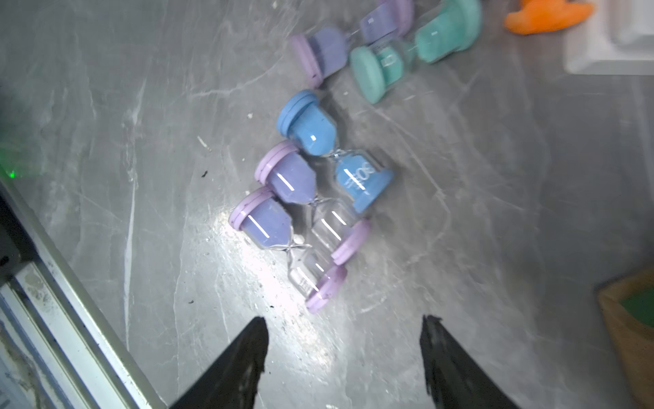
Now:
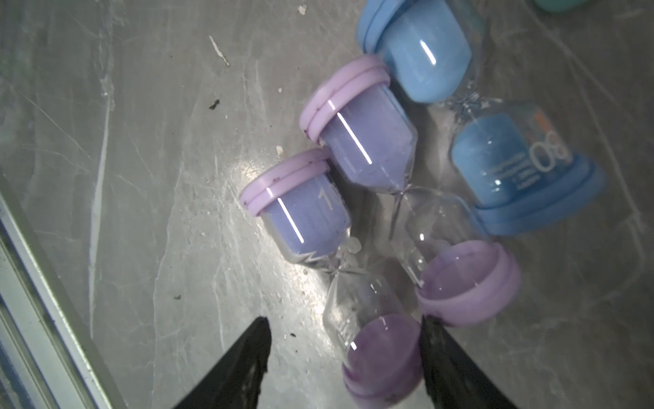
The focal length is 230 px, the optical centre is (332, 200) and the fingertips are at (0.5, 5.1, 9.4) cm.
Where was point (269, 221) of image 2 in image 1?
[246, 230]
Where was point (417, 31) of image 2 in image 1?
[308, 123]
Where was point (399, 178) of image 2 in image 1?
[311, 195]
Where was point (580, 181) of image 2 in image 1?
[378, 181]
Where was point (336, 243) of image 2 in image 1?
[284, 234]
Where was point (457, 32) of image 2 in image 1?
[325, 122]
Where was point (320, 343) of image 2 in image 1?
[289, 307]
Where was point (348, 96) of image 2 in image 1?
[277, 160]
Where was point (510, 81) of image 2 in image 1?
[364, 135]
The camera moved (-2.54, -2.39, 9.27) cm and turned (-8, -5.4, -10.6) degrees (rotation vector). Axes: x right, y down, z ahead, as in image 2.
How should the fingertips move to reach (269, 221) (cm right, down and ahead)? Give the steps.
In image 1: (246, 230)
Lens distortion: small, but non-square pixels can throw off triangulation
Estimated depth ≈ 10.0 cm
Right of the camera = (x - centre x) × depth / focal length = (269 - 332) × 10.0 / 230 = -2.7 cm
Down from the camera = (y - centre y) × depth / focal length = (221 - 200) × 10.0 / 230 = 0.9 cm
From the fingertips = (right, down, depth) - fingertips = (-2.7, 0.9, 10.0) - (0.5, 5.1, 9.4) = (-3.2, -4.2, 0.6) cm
If I closed now, would that point be between the fingertips? no
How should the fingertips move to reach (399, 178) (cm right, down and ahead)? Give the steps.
In image 1: (311, 195)
Lens distortion: small
Corrected for the turn = (311, 195) rotated by (8, 5.4, 10.6) degrees = (337, 161)
Disparity in x = 337 - 399 = -62 px
Pixels from centre = 337 - 332 = 5 px
Depth = (focal length × move right - pixels from centre × move ahead) / disparity = (230 × (-2.54) - 5 × 9.27) / (-62) = (-584.2 - 46.35) / (-62) = -630.55 / (-62) = 10.2 cm
Right of the camera = (x - centre x) × depth / focal length = (399 - 332) × 10.2 / 230 = 3.0 cm
Down from the camera = (y - centre y) × depth / focal length = (178 - 200) × 10.2 / 230 = -1.0 cm
From the fingertips = (right, down, depth) - fingertips = (3.0, -1.0, 10.2) - (0.5, 5.1, 9.4) = (2.5, -6.1, 0.8) cm
If I closed now, would that point be between the fingertips? no
